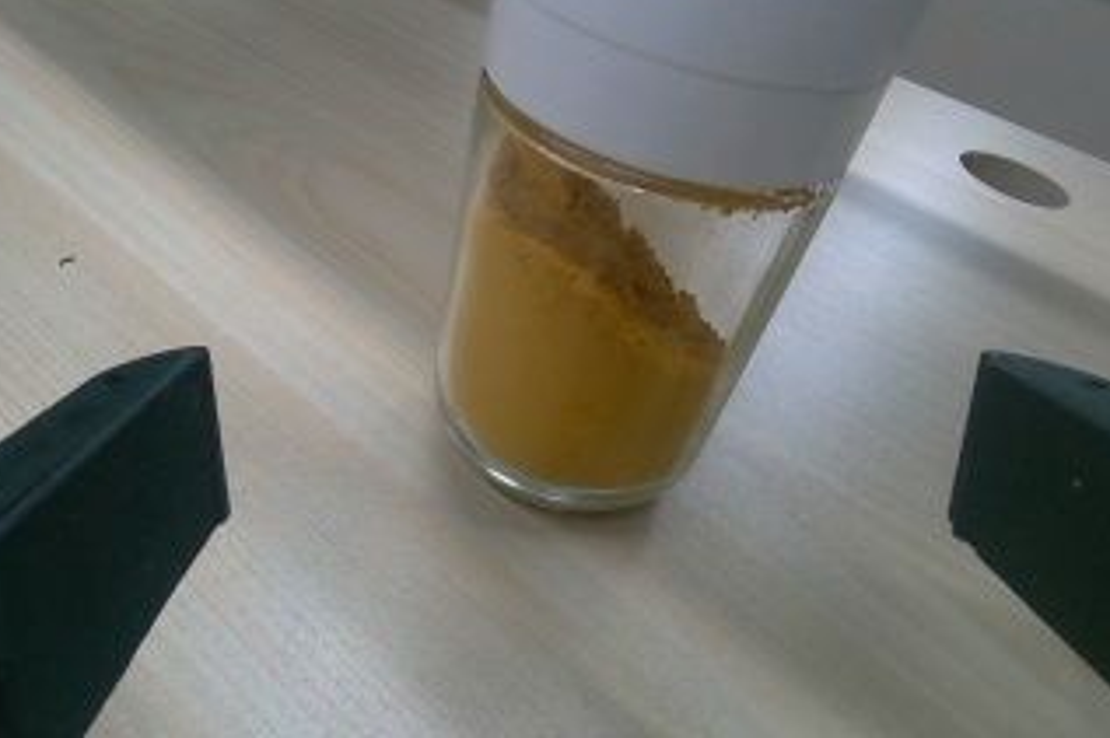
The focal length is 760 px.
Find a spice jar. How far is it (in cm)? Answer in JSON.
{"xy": [705, 19], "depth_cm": 8.0}
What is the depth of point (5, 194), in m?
0.181
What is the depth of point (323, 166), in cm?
21.9
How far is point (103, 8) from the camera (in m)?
0.266
